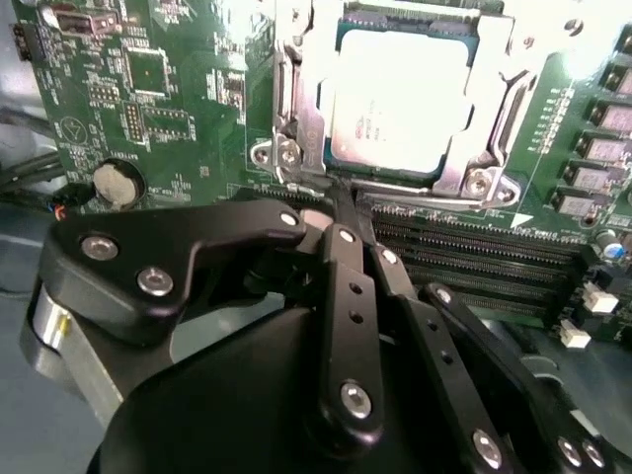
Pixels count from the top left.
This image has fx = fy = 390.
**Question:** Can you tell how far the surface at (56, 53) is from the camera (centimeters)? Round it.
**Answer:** Approx. 15 cm.

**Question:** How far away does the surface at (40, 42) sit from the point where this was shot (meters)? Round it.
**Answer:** Approx. 0.15 m.

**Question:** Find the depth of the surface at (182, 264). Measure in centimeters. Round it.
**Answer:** Approx. 8 cm.

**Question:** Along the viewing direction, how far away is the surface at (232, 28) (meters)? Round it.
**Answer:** Approx. 0.13 m.

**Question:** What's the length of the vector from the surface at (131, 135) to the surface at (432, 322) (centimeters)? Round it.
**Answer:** Approx. 14 cm.

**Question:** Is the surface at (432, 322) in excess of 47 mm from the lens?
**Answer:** Yes.

